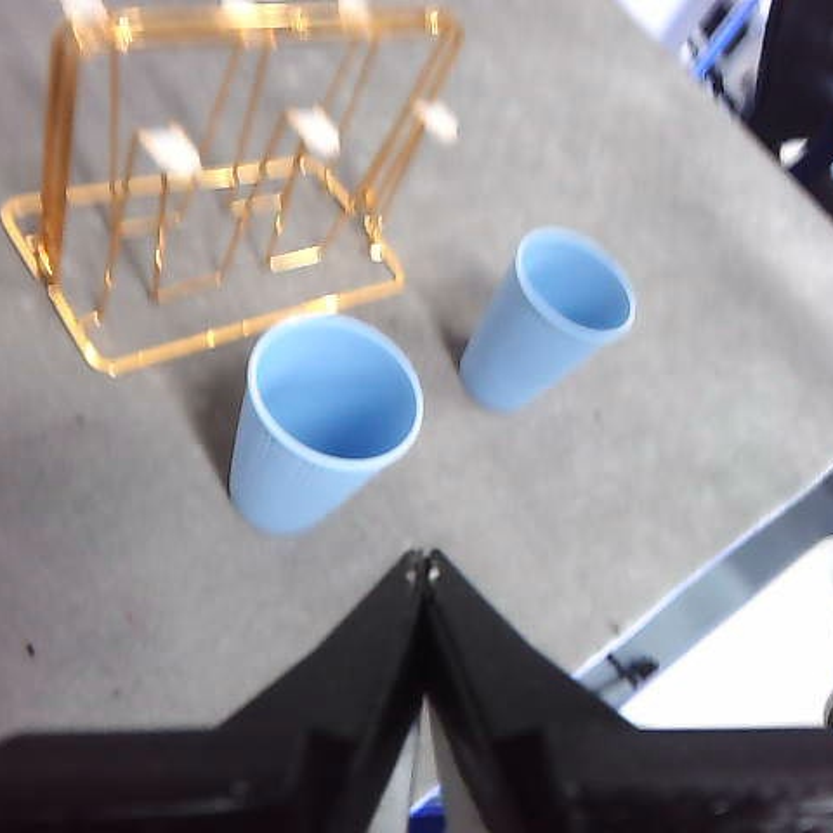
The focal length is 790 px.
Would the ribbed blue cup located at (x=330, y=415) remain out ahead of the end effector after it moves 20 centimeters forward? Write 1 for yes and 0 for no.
1

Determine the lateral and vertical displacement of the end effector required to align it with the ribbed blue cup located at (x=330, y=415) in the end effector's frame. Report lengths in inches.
2.0 to the left, 3.0 down

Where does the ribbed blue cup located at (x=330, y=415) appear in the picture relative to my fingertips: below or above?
above

